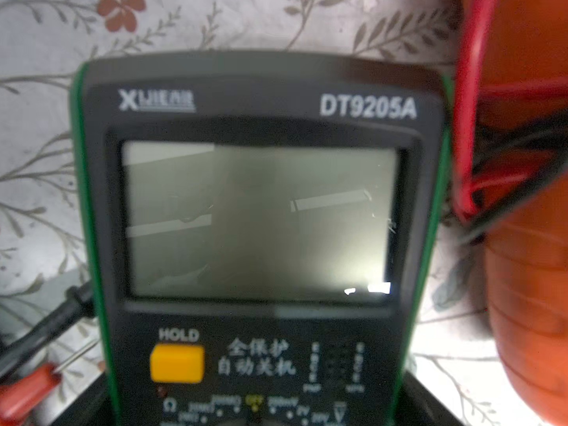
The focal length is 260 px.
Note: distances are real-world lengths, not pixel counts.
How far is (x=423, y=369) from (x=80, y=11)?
170mm

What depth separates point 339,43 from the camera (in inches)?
3.38

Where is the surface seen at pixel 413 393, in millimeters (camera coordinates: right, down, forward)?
(34, 46, 76)

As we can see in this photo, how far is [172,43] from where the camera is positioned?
0.079m

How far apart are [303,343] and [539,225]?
0.205 feet

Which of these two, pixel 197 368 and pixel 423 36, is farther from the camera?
pixel 423 36

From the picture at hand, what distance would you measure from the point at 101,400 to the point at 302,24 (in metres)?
0.119

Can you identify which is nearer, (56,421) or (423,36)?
(56,421)

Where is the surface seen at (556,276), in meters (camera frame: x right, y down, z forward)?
(0.065, 0.015, 0.073)

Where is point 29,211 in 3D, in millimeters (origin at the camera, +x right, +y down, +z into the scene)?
(-89, -1, 81)

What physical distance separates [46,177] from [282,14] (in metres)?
0.092

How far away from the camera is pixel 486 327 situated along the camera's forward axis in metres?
0.113

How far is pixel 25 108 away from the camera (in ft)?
0.248

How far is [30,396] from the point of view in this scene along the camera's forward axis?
0.209 ft

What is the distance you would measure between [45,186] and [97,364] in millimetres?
67

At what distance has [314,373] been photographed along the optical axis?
0.068 metres

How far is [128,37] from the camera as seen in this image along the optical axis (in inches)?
3.02

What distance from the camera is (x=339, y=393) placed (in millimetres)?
70

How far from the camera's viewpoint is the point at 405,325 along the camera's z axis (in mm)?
69

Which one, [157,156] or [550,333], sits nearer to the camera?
[157,156]

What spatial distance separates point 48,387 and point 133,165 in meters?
0.067
